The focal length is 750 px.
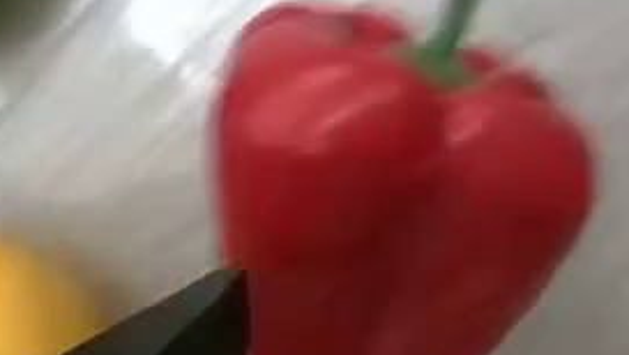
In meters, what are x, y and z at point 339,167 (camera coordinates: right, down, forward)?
(0.004, -0.001, 0.101)

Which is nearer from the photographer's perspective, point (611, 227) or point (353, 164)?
point (353, 164)

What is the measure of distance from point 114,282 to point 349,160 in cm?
9.9

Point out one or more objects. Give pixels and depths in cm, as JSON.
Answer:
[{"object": "red pepper", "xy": [402, 204], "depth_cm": 10.5}]

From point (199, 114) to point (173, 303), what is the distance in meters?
0.088

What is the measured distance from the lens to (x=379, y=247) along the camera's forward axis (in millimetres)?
110

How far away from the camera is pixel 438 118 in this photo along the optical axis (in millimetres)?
104

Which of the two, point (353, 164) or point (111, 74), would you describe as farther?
point (111, 74)

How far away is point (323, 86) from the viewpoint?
0.104 metres

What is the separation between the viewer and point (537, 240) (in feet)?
0.356

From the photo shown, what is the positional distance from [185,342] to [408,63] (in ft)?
0.165

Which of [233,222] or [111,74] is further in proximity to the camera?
[111,74]

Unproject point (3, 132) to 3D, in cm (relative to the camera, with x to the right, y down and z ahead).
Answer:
(-7.0, -1.0, 17.8)

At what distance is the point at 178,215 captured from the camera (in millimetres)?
180

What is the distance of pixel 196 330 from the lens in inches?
3.41

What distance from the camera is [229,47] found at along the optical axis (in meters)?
0.175

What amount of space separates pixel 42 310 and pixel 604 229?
0.420 ft

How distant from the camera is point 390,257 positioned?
0.112 m
